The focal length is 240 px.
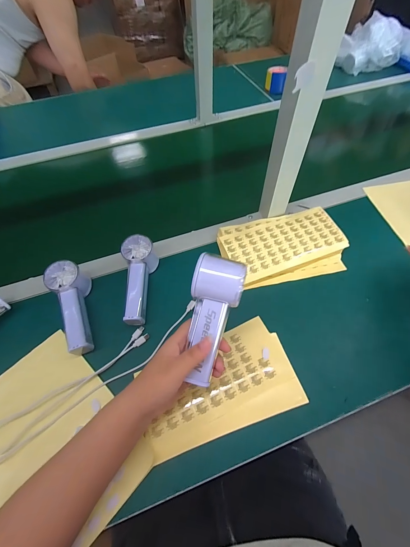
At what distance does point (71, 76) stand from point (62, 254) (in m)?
0.764

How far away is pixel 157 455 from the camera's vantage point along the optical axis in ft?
1.016

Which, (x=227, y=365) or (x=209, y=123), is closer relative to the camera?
(x=227, y=365)

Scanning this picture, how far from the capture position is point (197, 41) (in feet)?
1.908

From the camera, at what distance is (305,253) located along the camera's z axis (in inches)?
17.67

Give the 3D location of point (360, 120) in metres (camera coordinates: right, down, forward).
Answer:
(0.888, -0.874, 1.392)

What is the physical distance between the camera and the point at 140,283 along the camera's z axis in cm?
40.8

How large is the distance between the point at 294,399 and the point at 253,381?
0.060m

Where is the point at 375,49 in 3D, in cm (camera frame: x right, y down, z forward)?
(59.6, -78.5, 85.2)

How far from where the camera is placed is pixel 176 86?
0.877 meters

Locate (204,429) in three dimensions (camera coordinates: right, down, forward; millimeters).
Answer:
(-1, 211, 329)

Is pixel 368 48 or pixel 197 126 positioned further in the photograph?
pixel 368 48

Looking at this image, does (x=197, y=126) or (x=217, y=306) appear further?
(x=197, y=126)

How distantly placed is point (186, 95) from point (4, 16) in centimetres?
61.4

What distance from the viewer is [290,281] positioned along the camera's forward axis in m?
0.447

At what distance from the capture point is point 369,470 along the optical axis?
81.3 centimetres

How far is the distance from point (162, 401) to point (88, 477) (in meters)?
0.104

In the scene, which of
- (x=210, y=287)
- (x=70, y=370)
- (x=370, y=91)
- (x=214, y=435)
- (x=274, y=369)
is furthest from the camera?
(x=370, y=91)

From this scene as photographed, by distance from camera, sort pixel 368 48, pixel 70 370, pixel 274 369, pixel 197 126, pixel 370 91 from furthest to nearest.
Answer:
pixel 370 91
pixel 368 48
pixel 197 126
pixel 70 370
pixel 274 369

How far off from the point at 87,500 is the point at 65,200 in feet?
3.840

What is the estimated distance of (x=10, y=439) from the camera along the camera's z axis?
32.4 cm

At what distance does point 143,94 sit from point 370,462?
1456 millimetres

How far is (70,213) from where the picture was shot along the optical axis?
3.982 feet
